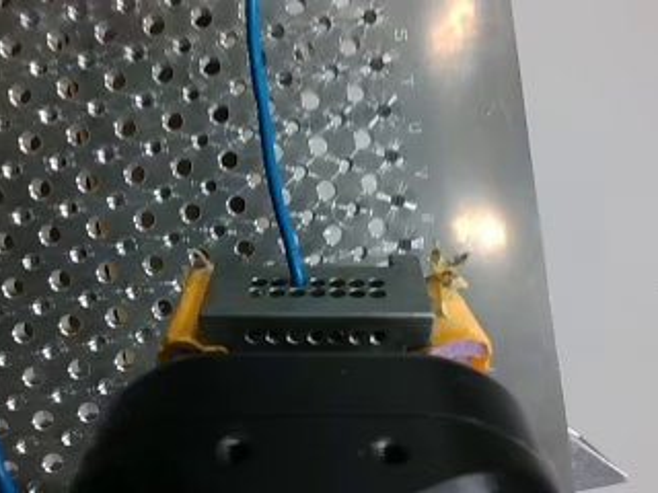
The distance from the camera to the point at [609, 54] comes out to 0.282 m.
The 3D distance between the point at [25, 372] and the point at [595, 114] comes to 0.279 m.
The point at [299, 171] appears at a camera distance of 0.271 m.
